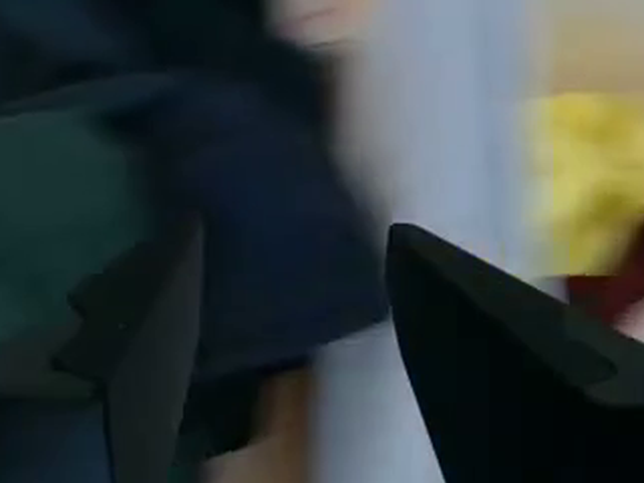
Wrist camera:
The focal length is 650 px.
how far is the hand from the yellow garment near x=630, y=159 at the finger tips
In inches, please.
14.4
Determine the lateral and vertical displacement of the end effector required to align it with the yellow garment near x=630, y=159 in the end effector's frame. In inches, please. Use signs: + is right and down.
(9.1, 3.3)
